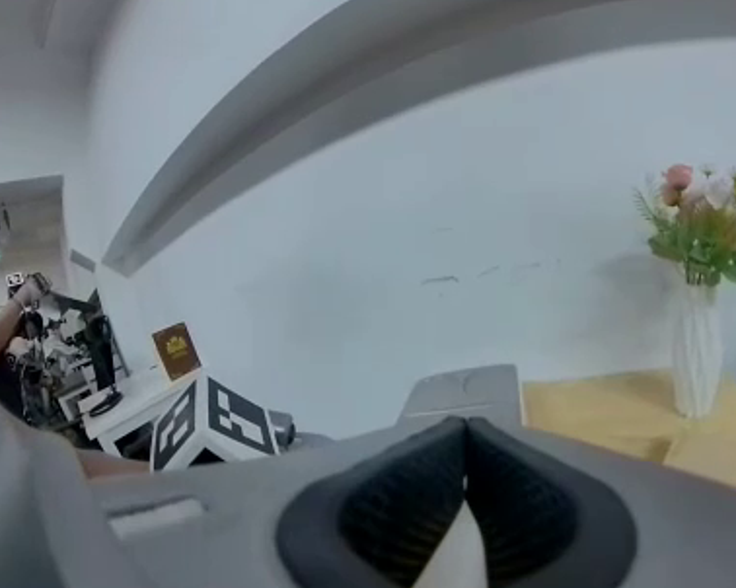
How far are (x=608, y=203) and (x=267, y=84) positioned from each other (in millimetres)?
740

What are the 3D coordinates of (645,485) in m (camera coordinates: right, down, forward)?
(0.061, 0.050, 0.043)

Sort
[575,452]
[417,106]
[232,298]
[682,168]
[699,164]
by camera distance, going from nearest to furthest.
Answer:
[575,452] < [682,168] < [699,164] < [417,106] < [232,298]

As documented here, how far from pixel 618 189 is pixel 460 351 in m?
0.44

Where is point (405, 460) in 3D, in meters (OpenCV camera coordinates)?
(0.009, 0.051, 0.084)

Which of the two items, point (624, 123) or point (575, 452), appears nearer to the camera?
point (575, 452)

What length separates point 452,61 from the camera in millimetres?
444

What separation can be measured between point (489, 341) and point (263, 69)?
0.73m

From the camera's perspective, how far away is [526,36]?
353 mm

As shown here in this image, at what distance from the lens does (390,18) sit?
1.365ft

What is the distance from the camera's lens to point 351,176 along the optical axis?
64.0 cm

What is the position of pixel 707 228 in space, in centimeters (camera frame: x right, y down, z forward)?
(35.9, -6.7, 17.4)

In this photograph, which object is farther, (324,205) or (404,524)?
(324,205)

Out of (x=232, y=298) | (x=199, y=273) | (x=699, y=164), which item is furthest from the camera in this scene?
(x=199, y=273)

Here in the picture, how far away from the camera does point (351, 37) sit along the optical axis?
1.533 feet

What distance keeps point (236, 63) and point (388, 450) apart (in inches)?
30.07

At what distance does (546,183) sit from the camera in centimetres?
41.2

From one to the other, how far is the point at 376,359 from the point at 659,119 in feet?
2.55

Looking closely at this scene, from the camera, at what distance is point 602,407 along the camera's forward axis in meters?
0.37

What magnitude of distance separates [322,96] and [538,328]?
2.320 ft

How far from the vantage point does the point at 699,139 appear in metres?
0.23

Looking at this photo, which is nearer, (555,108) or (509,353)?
(555,108)

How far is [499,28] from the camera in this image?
1.231 ft
